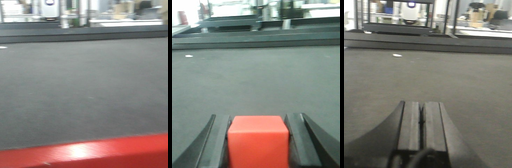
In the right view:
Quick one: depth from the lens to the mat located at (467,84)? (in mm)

573 millimeters.

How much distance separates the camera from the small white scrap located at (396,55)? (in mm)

812 millimeters.

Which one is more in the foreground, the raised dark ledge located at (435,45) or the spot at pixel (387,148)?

The spot at pixel (387,148).

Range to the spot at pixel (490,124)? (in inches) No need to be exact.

15 inches.

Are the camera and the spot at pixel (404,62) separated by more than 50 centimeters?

Yes.

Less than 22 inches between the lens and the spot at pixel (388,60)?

No.

